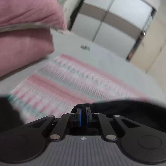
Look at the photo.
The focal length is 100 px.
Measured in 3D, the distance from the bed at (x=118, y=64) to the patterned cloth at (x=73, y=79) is 68 centimetres.
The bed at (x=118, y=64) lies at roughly 94 centimetres from the camera.
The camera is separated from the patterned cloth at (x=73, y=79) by 44 centimetres.
